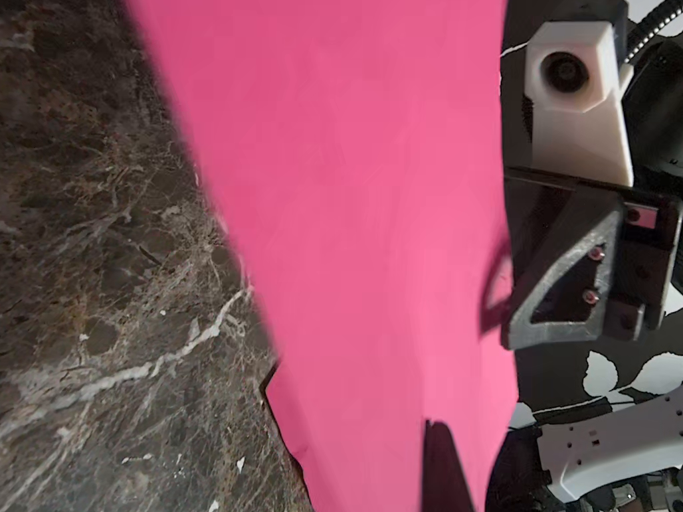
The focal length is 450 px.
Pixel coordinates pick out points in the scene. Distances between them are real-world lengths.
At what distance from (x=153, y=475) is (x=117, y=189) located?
0.456 feet

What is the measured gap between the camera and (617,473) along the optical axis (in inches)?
18.25

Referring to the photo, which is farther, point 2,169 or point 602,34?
point 2,169

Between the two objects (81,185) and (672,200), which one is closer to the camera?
(672,200)

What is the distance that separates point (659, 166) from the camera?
21.7 cm

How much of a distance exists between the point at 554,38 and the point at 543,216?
0.071m

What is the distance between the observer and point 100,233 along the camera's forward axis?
0.830ft

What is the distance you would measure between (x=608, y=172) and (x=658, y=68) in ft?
0.252

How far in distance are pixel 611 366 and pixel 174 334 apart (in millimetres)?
821

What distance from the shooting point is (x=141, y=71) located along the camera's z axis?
0.970ft

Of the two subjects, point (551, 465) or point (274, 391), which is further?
point (551, 465)

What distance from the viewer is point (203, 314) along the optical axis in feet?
1.003

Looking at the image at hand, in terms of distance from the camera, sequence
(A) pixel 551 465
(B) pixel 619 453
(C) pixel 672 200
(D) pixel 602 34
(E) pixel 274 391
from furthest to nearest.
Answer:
1. (A) pixel 551 465
2. (B) pixel 619 453
3. (E) pixel 274 391
4. (C) pixel 672 200
5. (D) pixel 602 34

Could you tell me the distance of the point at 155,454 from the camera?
26.0 cm

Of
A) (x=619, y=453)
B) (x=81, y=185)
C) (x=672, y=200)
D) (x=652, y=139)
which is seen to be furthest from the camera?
(x=619, y=453)

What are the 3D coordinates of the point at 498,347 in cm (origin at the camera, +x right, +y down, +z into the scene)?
(6.2, 3.3, 17.4)

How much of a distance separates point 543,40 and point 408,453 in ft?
0.492

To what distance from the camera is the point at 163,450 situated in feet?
0.862

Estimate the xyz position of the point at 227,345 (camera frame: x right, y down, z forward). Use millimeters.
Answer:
(-71, 52, 318)

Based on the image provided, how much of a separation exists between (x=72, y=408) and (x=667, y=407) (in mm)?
495

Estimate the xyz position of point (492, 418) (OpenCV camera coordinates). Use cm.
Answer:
(6.0, 5.9, 17.6)

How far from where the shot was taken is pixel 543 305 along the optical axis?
0.574 feet

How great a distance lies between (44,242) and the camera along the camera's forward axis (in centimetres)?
22.8
